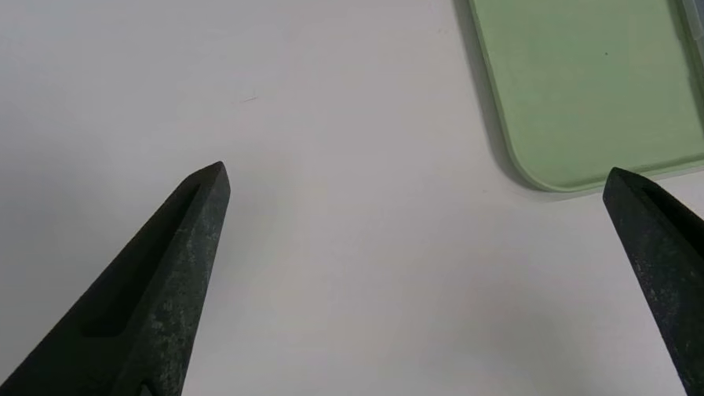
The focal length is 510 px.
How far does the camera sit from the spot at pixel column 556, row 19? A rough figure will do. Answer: 33 cm
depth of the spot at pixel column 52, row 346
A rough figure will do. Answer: 7 cm
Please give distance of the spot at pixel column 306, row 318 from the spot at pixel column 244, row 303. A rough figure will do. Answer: 4 cm
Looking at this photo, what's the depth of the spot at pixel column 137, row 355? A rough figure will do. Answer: 8 cm
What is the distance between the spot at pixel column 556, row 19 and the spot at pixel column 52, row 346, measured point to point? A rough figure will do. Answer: 34 cm
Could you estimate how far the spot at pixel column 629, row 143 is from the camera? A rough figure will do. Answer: 32 cm
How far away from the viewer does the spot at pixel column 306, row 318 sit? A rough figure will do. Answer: 29 cm
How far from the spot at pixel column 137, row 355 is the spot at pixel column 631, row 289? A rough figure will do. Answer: 31 cm
